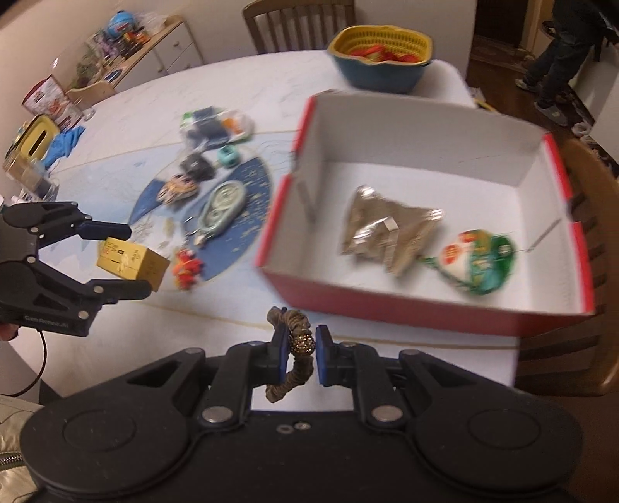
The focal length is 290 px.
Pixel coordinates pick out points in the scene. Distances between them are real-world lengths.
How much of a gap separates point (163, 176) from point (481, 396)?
50.2cm

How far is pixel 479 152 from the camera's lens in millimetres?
285

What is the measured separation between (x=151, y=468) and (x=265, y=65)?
2.242 feet

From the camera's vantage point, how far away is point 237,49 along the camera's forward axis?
108.7 centimetres

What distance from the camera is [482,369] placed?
0.242 metres

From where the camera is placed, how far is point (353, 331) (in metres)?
0.284

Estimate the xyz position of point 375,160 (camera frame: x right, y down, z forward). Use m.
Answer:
(0.093, -0.135, 0.352)

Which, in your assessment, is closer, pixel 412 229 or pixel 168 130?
pixel 412 229

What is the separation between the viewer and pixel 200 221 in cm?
35.4

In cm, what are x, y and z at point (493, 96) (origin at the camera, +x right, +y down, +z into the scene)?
(128.6, -113.6, 138.9)

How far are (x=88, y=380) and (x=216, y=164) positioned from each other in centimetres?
38.5

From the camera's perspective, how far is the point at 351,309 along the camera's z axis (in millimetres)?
254

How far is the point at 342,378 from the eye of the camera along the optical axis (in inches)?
3.80

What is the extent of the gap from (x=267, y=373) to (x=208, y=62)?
62.59 inches

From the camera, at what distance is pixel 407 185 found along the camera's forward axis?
0.338 meters

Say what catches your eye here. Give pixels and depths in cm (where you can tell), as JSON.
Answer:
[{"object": "crumpled silver packet", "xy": [387, 232], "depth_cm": 27.2}, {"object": "brown fabric hair tie", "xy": [294, 344]}]

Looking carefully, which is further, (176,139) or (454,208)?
(176,139)

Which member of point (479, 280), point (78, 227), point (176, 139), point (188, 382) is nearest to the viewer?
point (188, 382)
